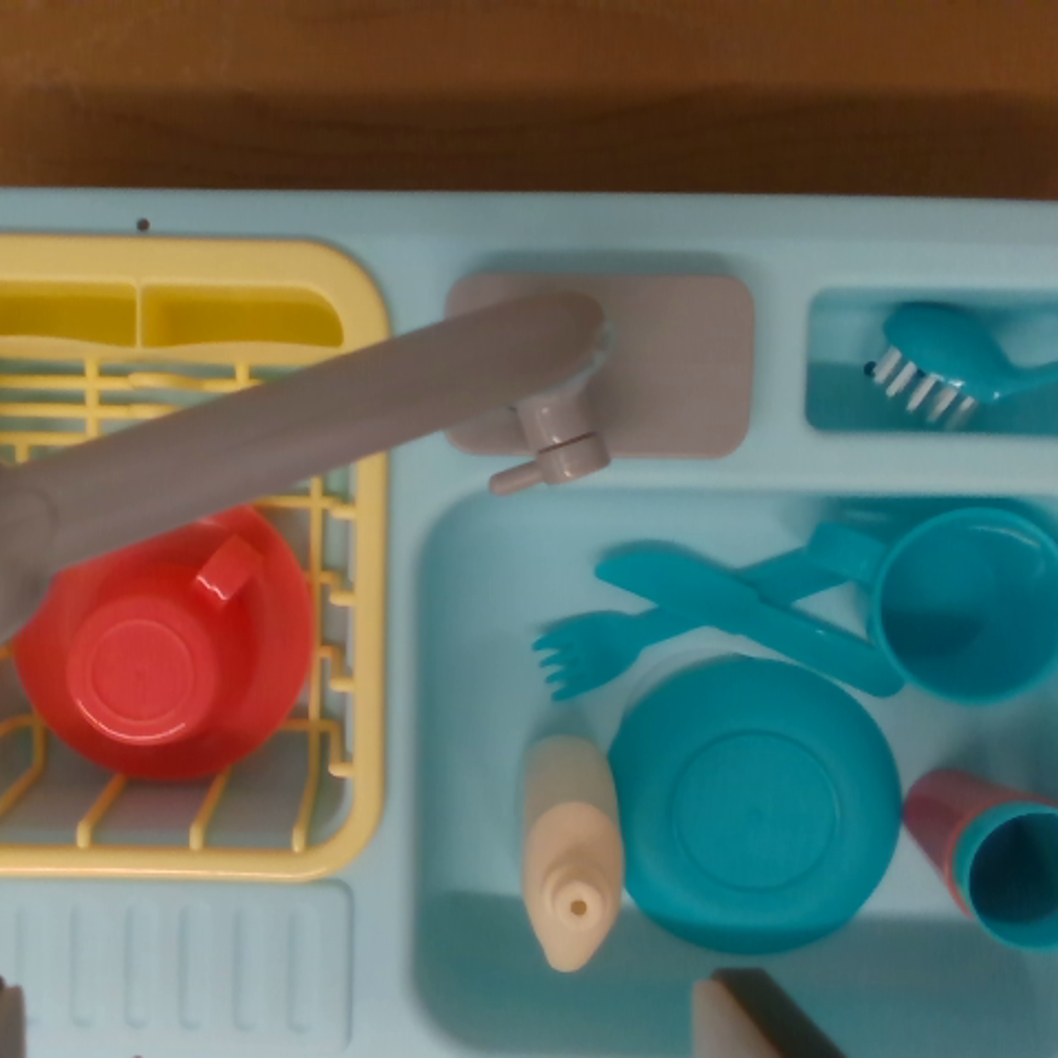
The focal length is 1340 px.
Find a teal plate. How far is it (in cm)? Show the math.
Pixel: (750, 803)
Endpoints: (741, 658), (778, 951)
Apparent size = sqrt((778 - 741)^2 + (951 - 658)^2) = 295 px
Physical size ≈ 9.8 cm
Depth = focal length * physical size / apparent size = 1340 * 9.8 / 295 = 44.5 cm
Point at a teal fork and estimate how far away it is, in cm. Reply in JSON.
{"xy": [640, 627], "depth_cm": 44.9}
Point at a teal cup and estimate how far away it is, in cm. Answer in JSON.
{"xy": [973, 602], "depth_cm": 44.1}
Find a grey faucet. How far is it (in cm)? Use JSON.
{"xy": [199, 450], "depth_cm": 20.9}
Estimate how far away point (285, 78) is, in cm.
48.6
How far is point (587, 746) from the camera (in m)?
0.439
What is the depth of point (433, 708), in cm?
44.5
